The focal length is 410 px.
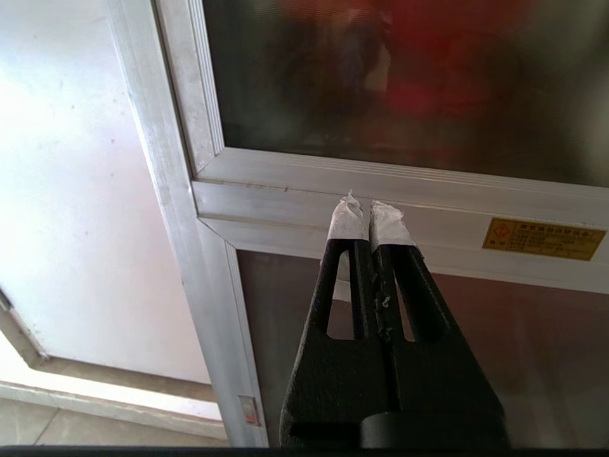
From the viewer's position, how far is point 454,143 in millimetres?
314

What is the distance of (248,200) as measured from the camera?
1.230ft

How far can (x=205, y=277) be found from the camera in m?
0.454

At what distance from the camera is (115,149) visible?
0.651m

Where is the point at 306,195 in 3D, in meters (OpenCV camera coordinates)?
(0.002, -0.029, 0.358)

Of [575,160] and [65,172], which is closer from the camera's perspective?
[575,160]

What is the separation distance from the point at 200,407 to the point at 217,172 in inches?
34.73

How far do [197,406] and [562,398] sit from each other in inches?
34.54

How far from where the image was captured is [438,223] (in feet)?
1.146

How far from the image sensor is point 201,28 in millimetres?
295

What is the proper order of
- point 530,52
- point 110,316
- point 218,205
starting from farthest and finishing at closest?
point 110,316 → point 218,205 → point 530,52

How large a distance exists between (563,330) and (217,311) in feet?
1.228

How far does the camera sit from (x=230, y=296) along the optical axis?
46.5 cm

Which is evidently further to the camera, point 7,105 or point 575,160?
point 7,105

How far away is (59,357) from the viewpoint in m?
1.119

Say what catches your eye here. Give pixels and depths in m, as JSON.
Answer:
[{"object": "small orange label", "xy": [543, 238], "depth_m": 0.335}]

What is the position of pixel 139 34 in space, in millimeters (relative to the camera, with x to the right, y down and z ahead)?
(-117, -138, 299)

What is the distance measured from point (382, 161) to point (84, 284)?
30.87 inches
